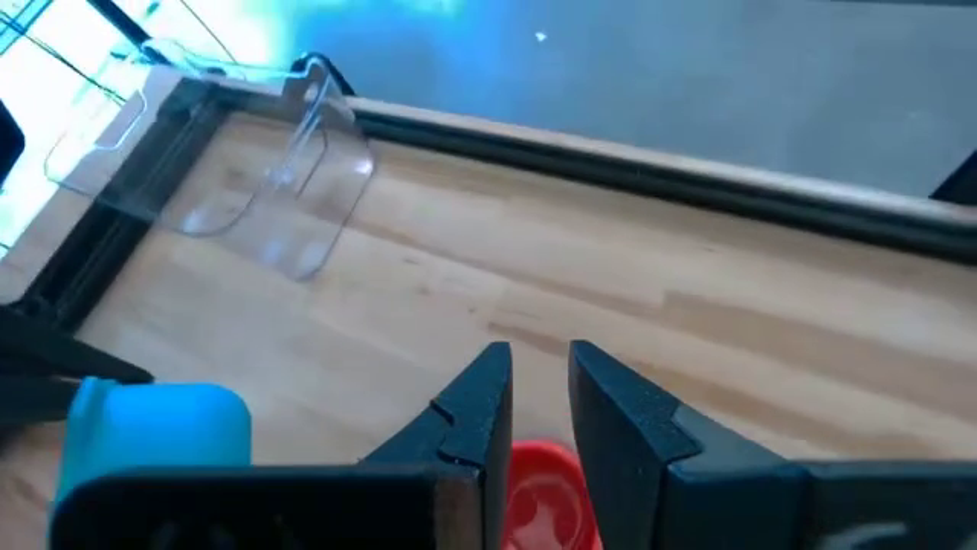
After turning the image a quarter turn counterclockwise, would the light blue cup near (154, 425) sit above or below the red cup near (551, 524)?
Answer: Below
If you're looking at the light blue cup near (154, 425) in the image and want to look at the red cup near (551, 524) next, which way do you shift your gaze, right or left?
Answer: Right
